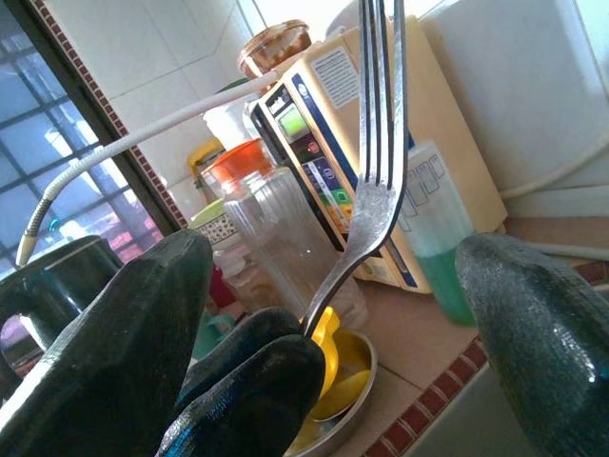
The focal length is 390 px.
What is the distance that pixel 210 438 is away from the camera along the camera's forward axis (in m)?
0.086

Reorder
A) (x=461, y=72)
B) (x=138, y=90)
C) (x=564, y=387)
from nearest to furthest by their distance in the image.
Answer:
(x=564, y=387) → (x=461, y=72) → (x=138, y=90)

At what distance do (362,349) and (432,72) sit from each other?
0.287m

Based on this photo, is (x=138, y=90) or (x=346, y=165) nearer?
(x=346, y=165)

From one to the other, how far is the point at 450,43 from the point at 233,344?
0.415 metres

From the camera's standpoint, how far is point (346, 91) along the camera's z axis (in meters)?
0.350

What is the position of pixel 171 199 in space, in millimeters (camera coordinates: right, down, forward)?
(-349, -62, 986)

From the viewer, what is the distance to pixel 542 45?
1.112 feet

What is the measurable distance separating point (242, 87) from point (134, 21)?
0.710m

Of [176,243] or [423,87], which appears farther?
[423,87]

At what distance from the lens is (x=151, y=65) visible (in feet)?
3.185

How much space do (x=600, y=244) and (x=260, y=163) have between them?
0.337 m

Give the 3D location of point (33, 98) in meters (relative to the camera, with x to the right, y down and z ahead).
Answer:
(-0.747, -0.342, 1.033)

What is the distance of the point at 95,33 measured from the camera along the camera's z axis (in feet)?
3.073

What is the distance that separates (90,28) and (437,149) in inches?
38.89

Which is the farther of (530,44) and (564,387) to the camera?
(530,44)

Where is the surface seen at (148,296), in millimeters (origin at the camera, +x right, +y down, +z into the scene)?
(-27, 13, 66)

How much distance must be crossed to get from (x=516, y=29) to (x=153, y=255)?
400 mm

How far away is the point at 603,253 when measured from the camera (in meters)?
0.326

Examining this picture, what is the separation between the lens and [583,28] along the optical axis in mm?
309

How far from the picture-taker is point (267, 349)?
97 millimetres

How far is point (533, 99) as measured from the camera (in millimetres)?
371

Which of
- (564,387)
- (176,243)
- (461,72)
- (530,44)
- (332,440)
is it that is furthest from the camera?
(461,72)
